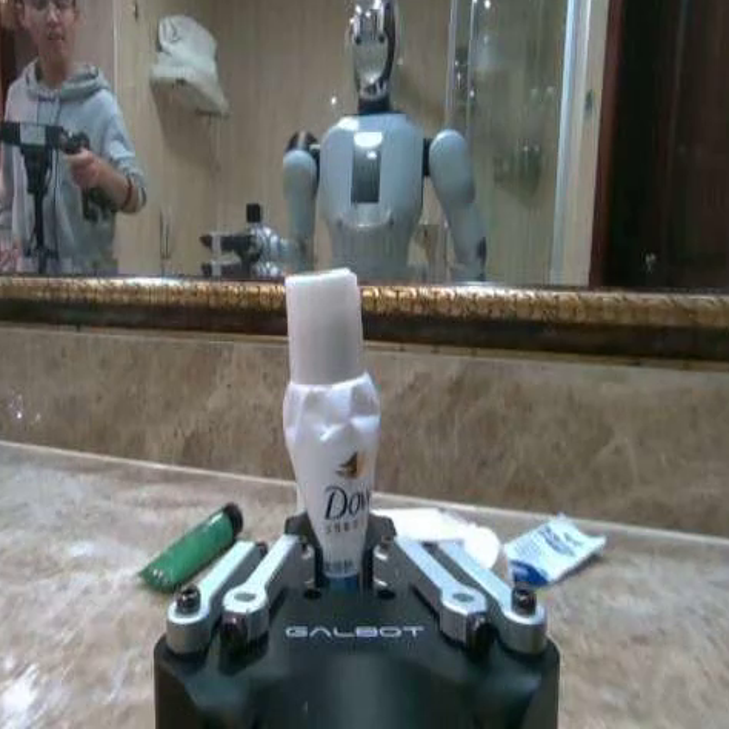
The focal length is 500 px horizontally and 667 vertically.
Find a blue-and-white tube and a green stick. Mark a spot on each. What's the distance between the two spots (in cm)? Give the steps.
Blue-and-white tube: pixel (552, 549), depth ~ 44.2 cm
Green stick: pixel (193, 549), depth ~ 43.3 cm
Gap in the image plane ~ 31.8 cm
Depth gap = 44.2 - 43.3 = 0.9 cm
Distance = sqrt(gap in the image plane**2 + depth gap**2) = sqrt(31.8**2 + 0.9**2) = 31.8 cm
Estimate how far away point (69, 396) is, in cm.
66.9
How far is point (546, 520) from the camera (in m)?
0.504
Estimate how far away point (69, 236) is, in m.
1.418
